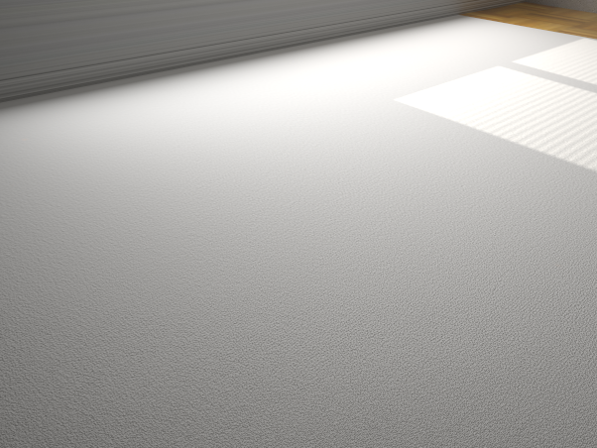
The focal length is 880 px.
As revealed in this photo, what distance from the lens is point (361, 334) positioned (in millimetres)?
2139

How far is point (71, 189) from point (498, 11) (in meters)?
5.22

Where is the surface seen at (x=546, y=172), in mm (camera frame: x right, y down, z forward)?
(956, -191, 3319)

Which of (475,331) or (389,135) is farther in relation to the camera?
(389,135)

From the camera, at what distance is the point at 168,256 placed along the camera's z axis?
2481mm

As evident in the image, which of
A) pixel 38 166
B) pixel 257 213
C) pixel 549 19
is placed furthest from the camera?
pixel 549 19

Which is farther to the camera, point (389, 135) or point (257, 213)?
point (389, 135)

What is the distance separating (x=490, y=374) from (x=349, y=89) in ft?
8.36

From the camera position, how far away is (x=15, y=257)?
2.43 meters

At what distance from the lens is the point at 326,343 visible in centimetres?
209

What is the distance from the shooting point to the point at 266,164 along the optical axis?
323cm

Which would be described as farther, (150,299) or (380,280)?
(380,280)

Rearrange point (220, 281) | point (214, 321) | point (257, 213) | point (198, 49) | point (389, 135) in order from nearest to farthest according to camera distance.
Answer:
1. point (214, 321)
2. point (220, 281)
3. point (257, 213)
4. point (389, 135)
5. point (198, 49)

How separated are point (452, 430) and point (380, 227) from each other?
1018 millimetres

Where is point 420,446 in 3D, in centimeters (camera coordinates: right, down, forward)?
(24, 43, 176)

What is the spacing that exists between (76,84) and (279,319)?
226cm

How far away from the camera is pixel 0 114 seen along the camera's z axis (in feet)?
11.8

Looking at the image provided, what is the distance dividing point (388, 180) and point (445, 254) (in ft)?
2.01

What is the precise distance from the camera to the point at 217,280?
7.75 feet

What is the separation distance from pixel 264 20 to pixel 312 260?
2766 millimetres

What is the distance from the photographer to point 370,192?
3.02m

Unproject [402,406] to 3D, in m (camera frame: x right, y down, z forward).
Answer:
(0.22, 0.38, 1.88)

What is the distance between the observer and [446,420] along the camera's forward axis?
1838 millimetres
